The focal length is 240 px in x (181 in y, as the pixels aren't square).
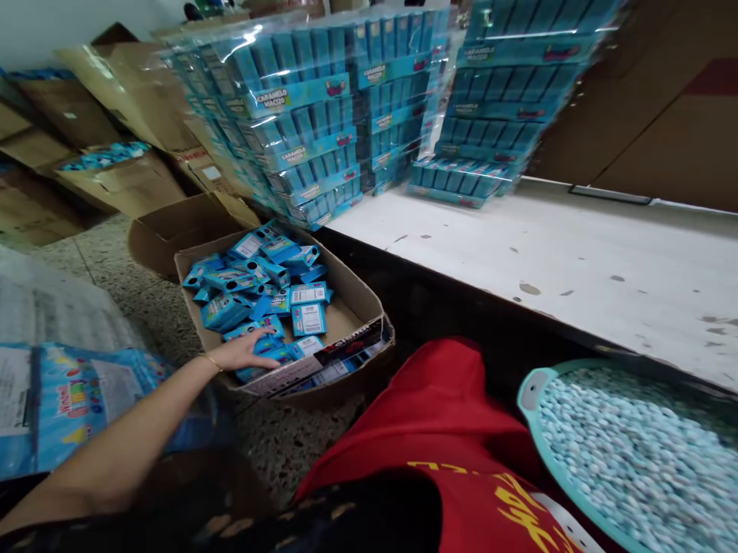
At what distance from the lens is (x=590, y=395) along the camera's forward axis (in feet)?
1.41

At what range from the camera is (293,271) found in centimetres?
62.8

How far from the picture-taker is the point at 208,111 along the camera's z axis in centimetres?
41.0

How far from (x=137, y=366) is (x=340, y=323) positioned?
633 millimetres

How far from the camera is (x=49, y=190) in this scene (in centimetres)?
144.5

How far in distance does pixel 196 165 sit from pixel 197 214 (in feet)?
3.07

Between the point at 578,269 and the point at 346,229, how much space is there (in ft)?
1.55

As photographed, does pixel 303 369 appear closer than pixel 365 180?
Yes

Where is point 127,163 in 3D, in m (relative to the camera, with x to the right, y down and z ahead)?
(-1.490, -0.925, 1.299)

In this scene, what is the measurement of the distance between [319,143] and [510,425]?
0.70 metres

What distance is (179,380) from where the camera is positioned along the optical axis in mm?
284

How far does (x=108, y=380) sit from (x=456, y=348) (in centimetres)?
80.5

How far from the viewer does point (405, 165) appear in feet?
2.32

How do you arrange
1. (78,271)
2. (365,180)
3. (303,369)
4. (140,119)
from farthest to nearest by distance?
(78,271)
(140,119)
(365,180)
(303,369)

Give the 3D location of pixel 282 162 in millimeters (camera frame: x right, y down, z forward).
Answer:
(-159, -273, 416)

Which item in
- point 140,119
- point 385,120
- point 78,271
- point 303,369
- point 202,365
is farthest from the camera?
point 78,271

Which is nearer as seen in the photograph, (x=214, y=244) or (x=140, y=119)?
(x=214, y=244)

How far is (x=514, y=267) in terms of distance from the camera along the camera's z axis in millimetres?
494

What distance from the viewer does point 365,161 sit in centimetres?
59.8

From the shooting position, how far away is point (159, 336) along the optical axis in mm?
1127

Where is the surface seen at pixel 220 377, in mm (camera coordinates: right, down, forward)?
(-251, 226, 374)

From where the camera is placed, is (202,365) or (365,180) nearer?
(202,365)

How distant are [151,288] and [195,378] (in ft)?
5.17
